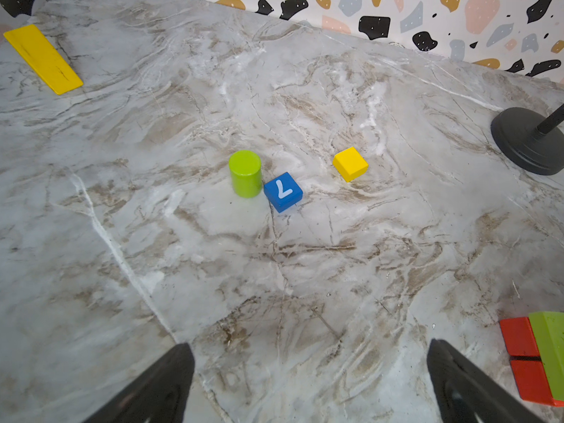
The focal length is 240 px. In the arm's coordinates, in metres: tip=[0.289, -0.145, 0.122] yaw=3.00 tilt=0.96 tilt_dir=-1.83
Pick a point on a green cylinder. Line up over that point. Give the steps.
Green cylinder: pixel (245, 173)
Where the gripper would land: (286, 359)
Gap right in the picture ≈ -0.047 m
Gap up in the picture ≈ 0.141 m
Picture right, in the arm's axes = (cos(yaw), sin(yaw)) = (cos(3.00), sin(3.00)) = (-0.990, 0.141)
Picture up, in the arm's axes = (-sin(yaw), cos(yaw)) = (-0.141, -0.990)
Move = gap right × picture right + gap up × picture up = -0.047 × (-0.990, 0.141) + 0.141 × (-0.141, -0.990) = (0.027, -0.146) m
Target = tip + move = (0.289, -0.145) + (0.027, -0.146) = (0.316, -0.291) m
Length of the move = √(0.027² + (-0.146)²) = 0.148 m
Already lined up (within 0.02 m)? 0.148 ≥ 0.02, so no
